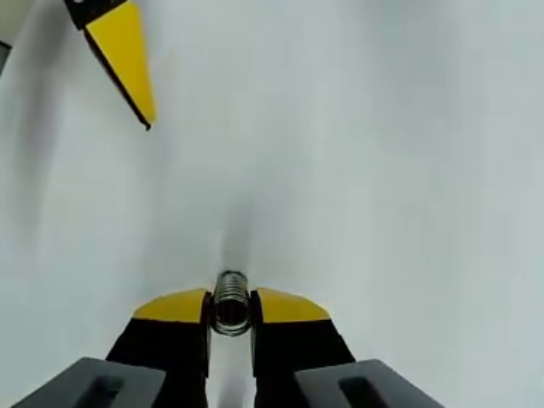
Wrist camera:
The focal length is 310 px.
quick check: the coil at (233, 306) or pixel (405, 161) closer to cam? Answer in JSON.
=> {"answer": "coil at (233, 306)"}
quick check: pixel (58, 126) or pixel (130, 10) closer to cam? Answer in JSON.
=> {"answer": "pixel (130, 10)"}
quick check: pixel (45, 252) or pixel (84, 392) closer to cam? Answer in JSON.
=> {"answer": "pixel (84, 392)"}
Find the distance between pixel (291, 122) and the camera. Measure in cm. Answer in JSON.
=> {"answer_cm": 17.9}
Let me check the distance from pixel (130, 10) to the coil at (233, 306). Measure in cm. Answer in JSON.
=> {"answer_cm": 12.1}
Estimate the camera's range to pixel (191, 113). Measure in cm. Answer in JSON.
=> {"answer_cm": 17.0}
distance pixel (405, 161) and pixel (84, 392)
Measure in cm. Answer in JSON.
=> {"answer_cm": 20.1}
